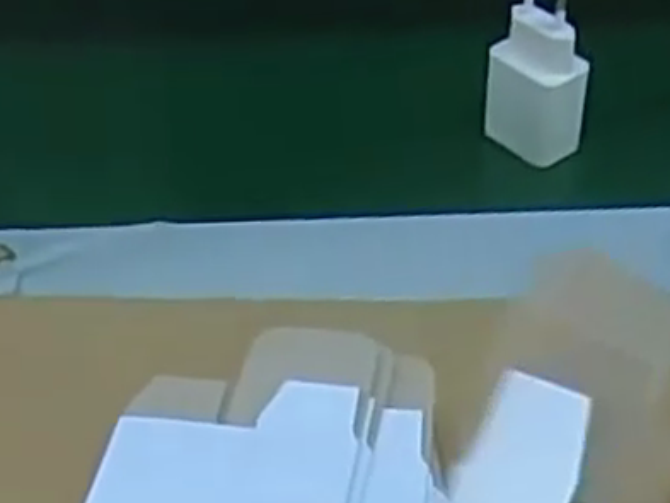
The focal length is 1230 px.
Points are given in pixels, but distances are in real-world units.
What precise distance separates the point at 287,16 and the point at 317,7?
0.92 inches

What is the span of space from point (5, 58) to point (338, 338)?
55.0 centimetres

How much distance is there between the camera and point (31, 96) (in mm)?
866

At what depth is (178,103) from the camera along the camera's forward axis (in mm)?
894

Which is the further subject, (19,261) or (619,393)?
(19,261)

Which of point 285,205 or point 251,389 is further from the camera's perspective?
point 285,205

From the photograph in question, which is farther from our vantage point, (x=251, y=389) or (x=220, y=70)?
(x=220, y=70)

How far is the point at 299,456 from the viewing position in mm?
358

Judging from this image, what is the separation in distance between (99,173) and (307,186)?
0.149m

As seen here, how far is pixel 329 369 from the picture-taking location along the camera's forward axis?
38.1 centimetres

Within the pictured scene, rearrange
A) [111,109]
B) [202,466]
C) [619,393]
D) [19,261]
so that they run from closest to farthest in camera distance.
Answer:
[619,393], [202,466], [19,261], [111,109]

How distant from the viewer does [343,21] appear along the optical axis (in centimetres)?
90.4

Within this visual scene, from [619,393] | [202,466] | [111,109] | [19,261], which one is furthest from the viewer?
[111,109]

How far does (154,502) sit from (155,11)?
605 mm

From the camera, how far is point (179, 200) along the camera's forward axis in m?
0.892

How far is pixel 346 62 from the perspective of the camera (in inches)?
35.61

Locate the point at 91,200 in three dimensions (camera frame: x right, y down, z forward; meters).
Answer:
(-0.173, -0.036, 0.879)

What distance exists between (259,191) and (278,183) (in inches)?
0.59

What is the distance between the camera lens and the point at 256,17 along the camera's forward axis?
900 mm

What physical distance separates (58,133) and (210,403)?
1.763 feet

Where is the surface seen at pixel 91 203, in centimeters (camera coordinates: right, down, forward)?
(-17.3, -3.4, 87.9)

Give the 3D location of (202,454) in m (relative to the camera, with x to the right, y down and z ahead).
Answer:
(-0.039, 0.059, 0.359)

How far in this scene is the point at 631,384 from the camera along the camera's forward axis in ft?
0.813
